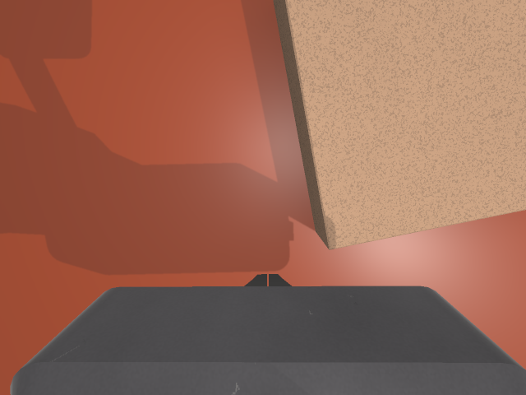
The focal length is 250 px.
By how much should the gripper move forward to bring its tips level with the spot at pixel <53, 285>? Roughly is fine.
19 millimetres
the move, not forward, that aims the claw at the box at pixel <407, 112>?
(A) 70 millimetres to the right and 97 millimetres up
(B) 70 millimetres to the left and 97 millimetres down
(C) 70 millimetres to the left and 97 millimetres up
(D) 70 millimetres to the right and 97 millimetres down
(A)
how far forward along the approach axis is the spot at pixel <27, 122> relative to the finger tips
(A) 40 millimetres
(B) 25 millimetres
(B)
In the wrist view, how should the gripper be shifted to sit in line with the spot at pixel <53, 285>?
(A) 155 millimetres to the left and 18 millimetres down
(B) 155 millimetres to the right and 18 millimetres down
(A)
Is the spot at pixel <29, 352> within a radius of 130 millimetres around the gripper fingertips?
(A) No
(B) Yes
(A)
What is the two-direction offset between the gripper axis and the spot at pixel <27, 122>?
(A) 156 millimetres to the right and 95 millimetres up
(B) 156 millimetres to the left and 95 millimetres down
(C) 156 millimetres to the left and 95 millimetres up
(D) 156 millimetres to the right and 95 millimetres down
(C)
